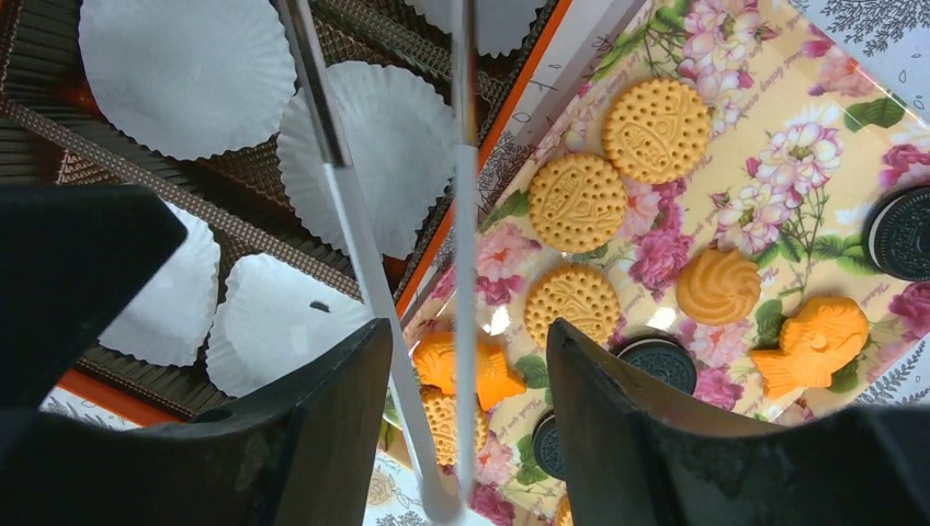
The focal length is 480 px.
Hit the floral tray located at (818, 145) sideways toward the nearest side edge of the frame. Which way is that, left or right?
right
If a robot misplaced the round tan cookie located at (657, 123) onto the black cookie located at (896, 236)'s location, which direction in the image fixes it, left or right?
left
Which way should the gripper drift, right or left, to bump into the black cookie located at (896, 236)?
right
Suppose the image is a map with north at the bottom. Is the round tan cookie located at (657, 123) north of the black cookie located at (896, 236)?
no
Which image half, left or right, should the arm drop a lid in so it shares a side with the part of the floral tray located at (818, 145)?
right
